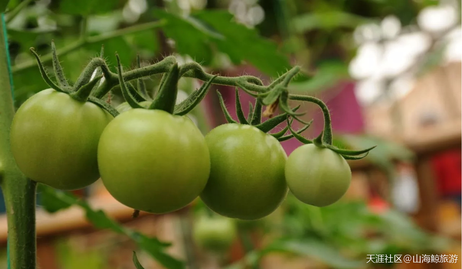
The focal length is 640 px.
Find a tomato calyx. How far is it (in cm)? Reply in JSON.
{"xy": [164, 93], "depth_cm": 22.2}
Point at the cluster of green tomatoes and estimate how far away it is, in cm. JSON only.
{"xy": [167, 159], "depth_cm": 22.2}
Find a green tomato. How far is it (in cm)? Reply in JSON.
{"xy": [153, 160], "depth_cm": 22.1}
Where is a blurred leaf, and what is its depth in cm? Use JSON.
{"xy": [223, 39], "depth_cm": 34.6}
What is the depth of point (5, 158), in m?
0.252
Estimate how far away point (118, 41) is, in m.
0.364
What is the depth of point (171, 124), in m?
0.223
